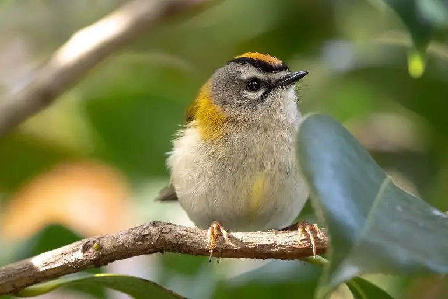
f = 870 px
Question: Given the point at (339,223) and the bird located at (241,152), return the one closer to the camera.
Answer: the point at (339,223)

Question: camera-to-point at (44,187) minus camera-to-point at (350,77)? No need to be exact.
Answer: approx. 6 centimetres

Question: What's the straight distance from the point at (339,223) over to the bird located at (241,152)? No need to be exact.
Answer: approx. 9 centimetres

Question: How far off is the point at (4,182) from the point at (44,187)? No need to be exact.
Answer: approx. 5 centimetres

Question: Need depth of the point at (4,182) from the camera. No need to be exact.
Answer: approx. 31 centimetres

